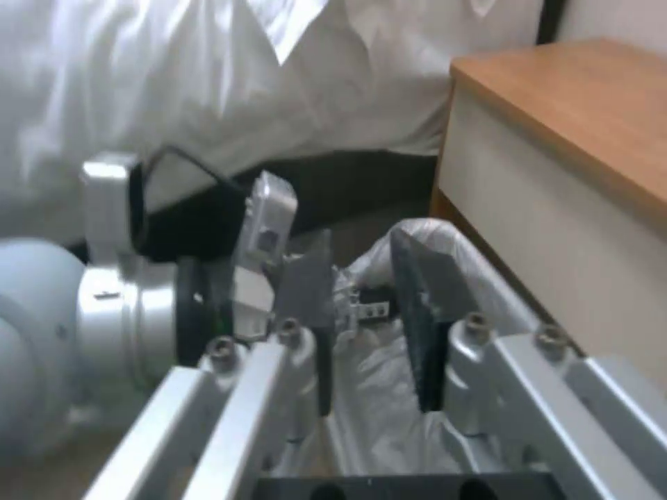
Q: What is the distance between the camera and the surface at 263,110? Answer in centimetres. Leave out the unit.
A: 36.6
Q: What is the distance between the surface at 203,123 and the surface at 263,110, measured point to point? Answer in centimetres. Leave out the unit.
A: 6.4
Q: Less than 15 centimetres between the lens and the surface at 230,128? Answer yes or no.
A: no
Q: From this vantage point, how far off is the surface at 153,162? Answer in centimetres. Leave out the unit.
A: 33.9
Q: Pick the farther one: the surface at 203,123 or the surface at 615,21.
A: surface at 615,21
